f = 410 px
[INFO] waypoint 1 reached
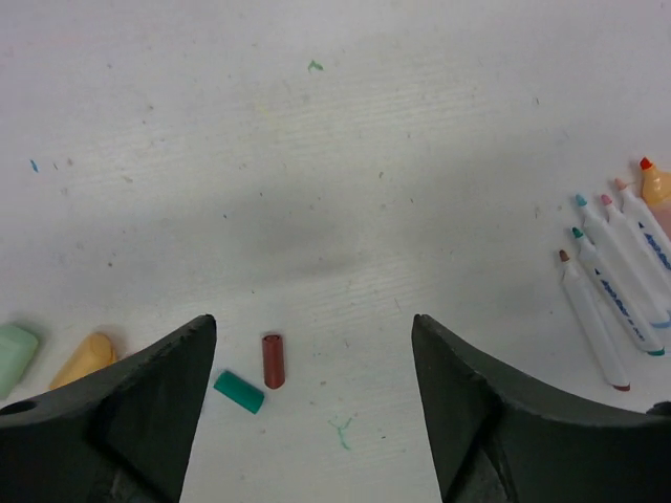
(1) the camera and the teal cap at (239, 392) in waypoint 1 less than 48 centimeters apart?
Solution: Yep
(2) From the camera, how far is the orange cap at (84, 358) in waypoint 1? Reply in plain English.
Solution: Looks like 22.2 centimeters.
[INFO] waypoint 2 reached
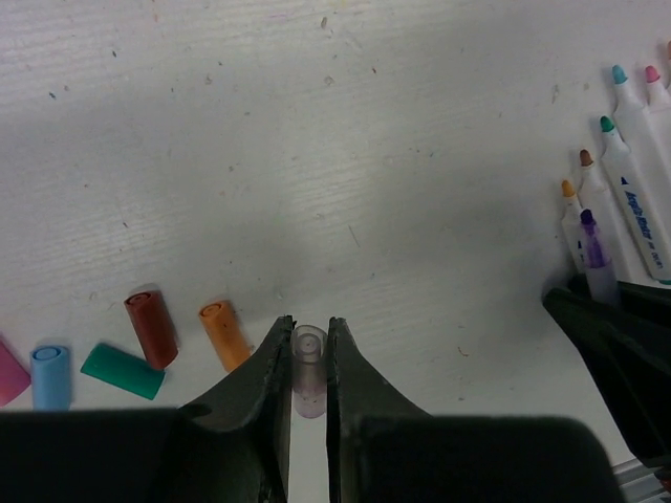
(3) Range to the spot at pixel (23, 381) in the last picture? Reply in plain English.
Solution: The spot at pixel (23, 381) in the last picture sits about 16.0 centimeters away.
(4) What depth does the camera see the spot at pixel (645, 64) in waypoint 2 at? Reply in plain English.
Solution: Close to 17.4 centimeters.
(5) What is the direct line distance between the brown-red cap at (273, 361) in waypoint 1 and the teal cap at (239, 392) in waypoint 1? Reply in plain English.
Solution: 2.9 centimeters or so.
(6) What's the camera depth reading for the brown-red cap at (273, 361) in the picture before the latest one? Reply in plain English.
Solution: 24.5 centimeters, roughly.
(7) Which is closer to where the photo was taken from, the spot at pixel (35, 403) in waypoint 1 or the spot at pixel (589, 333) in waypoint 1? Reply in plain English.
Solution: It looks like the spot at pixel (35, 403) in waypoint 1 is nearer.
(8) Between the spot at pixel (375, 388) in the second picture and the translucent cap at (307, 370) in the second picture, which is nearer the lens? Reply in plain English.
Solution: It looks like the spot at pixel (375, 388) in the second picture is nearer.
